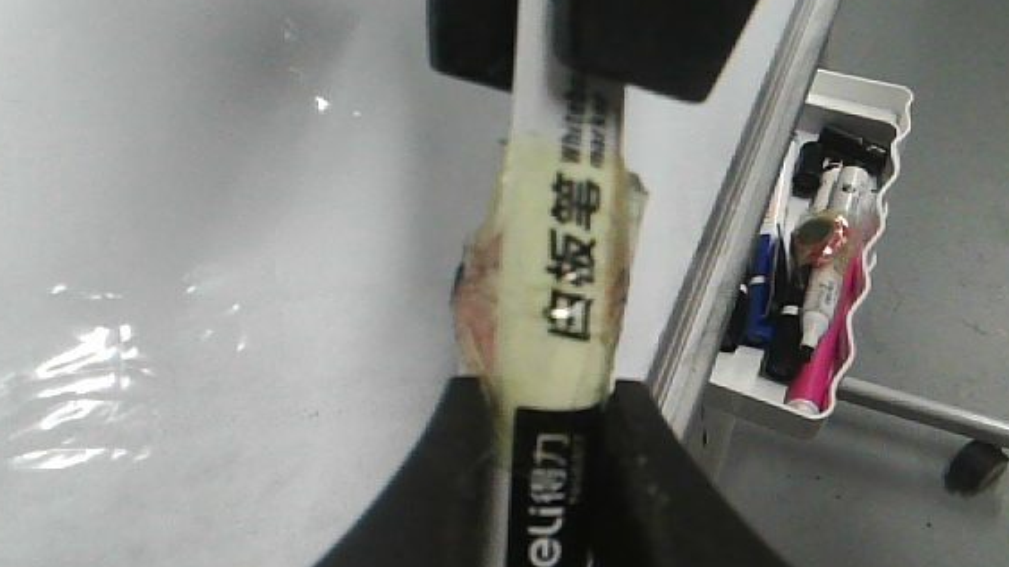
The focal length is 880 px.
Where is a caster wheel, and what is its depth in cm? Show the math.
Location: (977, 467)
Opposite edges: (956, 492), (994, 445)
Apparent size = √((994 - 956)² + (492 - 445)²) = 60 px
Actual size ≈ 7.3 cm
Depth = focal length · actual size / apparent size = 880 · 7.3 / 60 = 107.1 cm
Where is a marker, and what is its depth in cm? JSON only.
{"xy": [557, 249], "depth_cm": 10.9}
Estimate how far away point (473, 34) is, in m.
0.139
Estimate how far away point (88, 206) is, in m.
0.179
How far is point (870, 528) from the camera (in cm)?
103.5
